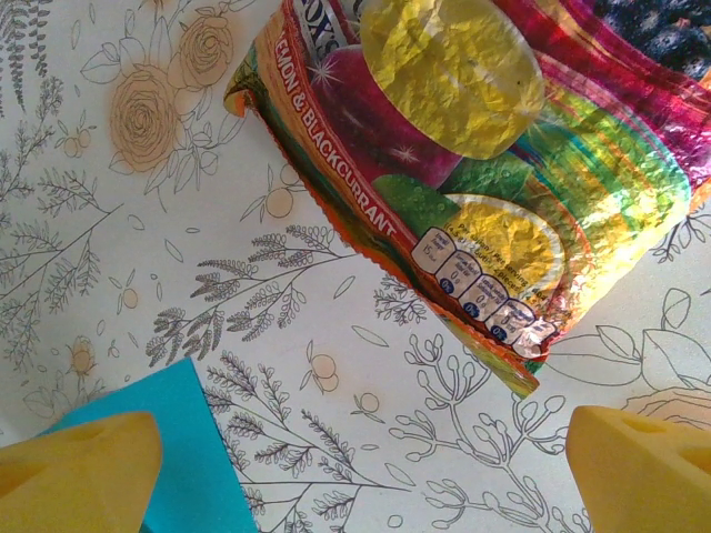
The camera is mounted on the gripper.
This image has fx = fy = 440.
### How far off is the spot at pixel column 28, row 454 from whoever took this picture? A rough figure will do.
0.07 m from the camera.

### Does the camera see the shiny snack packet near column 479, row 166 at a greater distance than the spot at pixel column 30, row 227? (yes/no)
No.

### Would you say the spot at pixel column 553, row 412 lies more than 0.19 m from where the camera is? (yes/no)
No.

